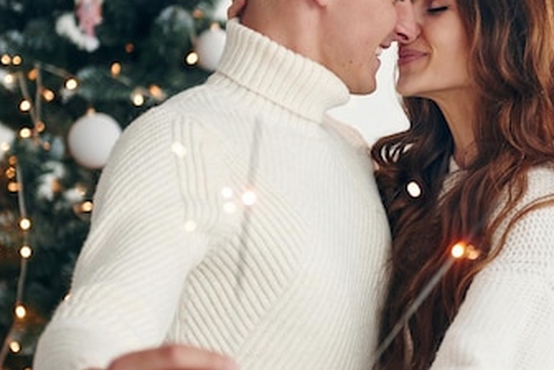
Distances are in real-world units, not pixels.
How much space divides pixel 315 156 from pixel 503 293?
248mm

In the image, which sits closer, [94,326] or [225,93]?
[94,326]

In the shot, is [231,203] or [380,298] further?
[380,298]

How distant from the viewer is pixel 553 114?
1.54 m

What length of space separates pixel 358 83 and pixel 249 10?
0.47 ft

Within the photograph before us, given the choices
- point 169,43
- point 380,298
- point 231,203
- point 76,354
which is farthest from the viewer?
point 169,43

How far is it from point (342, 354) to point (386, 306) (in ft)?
0.40

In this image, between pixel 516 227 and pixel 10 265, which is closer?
pixel 516 227

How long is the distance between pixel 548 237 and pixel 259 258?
1.09 ft

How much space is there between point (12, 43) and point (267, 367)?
4.67 feet

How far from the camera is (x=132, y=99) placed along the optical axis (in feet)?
7.95

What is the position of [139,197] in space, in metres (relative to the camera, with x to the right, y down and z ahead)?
(-0.11, 0.01, 1.03)

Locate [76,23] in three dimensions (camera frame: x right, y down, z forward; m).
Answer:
(-0.39, -0.31, 2.41)

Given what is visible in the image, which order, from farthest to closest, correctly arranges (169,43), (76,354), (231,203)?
(169,43), (231,203), (76,354)

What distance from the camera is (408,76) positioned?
161cm

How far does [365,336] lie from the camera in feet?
4.16

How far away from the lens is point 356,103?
168 inches

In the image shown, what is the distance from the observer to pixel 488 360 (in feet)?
3.52

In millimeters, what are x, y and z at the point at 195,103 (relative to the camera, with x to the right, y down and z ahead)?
(-80, -80, 1208)

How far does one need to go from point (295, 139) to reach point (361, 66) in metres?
0.13

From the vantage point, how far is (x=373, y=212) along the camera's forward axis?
1.35 metres

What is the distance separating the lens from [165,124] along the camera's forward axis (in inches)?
44.2

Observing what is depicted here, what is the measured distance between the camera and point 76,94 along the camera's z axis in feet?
8.05
